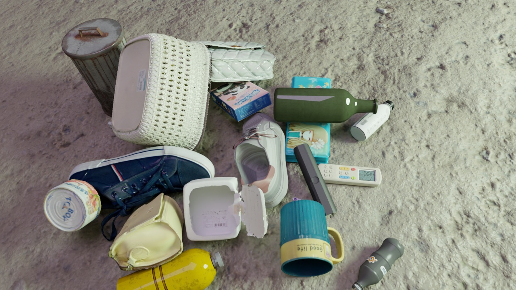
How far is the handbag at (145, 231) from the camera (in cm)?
62.8
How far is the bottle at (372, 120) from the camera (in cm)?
79.2
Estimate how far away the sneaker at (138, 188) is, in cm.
70.1
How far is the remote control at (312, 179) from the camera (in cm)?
71.0
